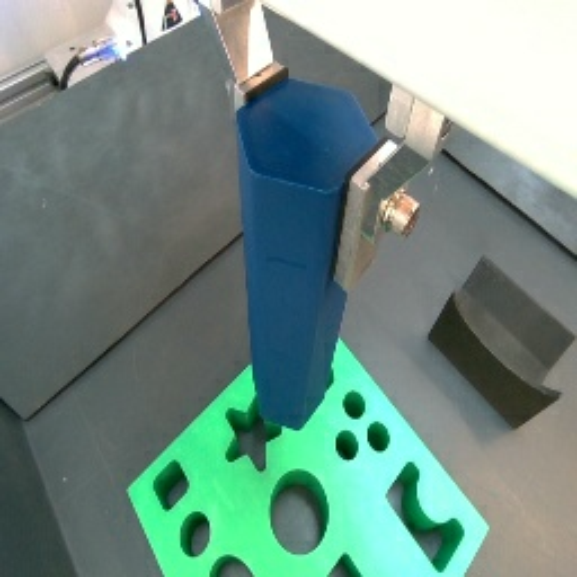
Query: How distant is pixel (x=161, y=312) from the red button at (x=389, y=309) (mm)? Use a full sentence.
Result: There isn't a red button in this view.
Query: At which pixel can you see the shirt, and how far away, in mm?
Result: I don't see the shirt anywhere in the frame.
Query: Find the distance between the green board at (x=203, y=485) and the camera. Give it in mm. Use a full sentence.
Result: The camera sees the green board at (x=203, y=485) at a depth of 320 millimeters.
